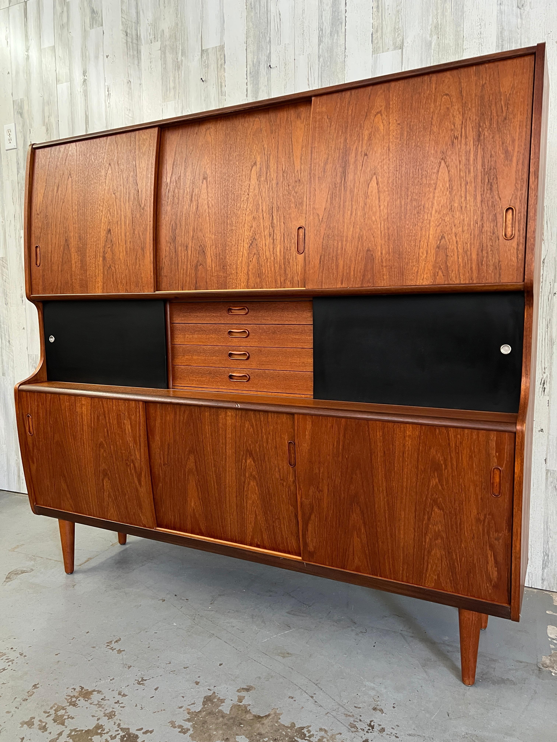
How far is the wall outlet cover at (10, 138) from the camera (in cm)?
317.8
